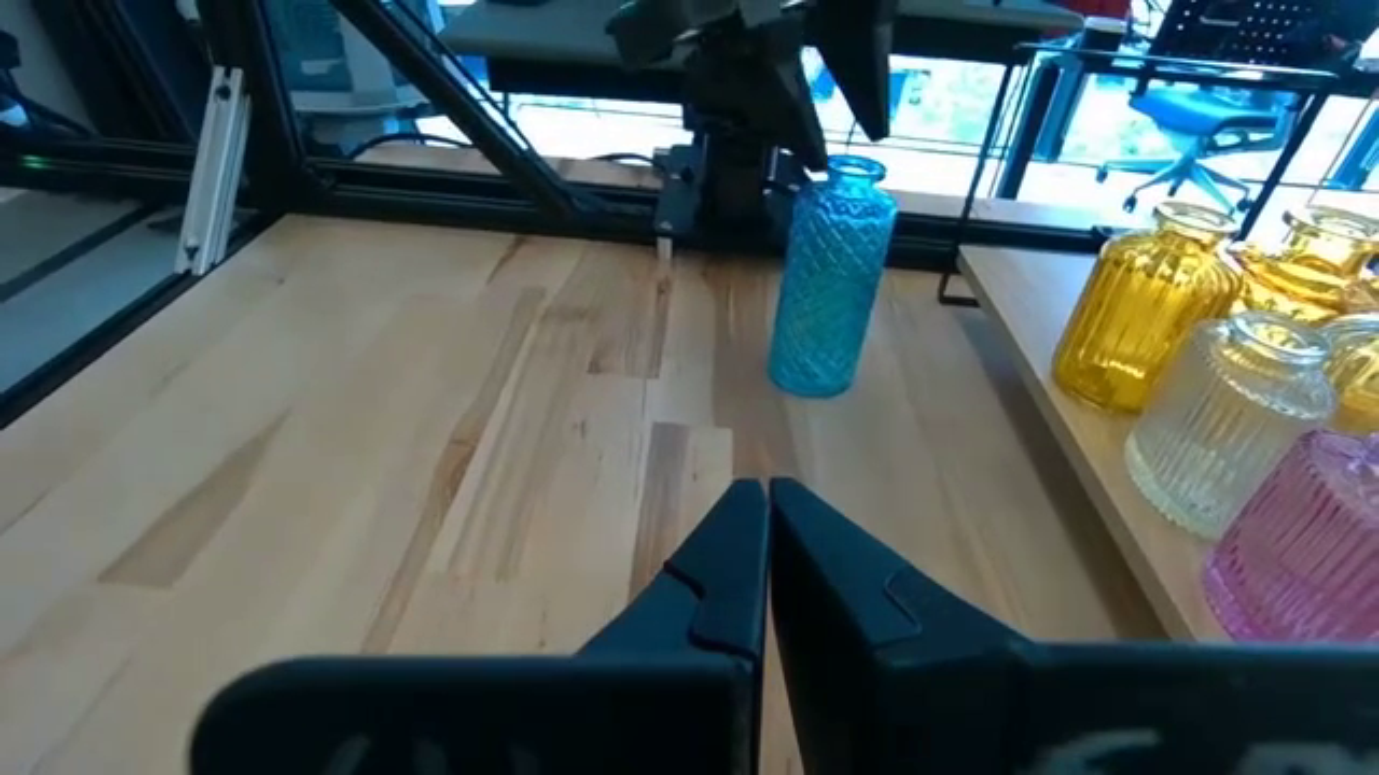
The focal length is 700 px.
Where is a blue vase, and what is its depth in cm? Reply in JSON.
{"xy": [845, 207], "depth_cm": 35.4}
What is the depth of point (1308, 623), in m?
0.228
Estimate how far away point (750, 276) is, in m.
0.537
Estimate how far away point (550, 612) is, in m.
0.286
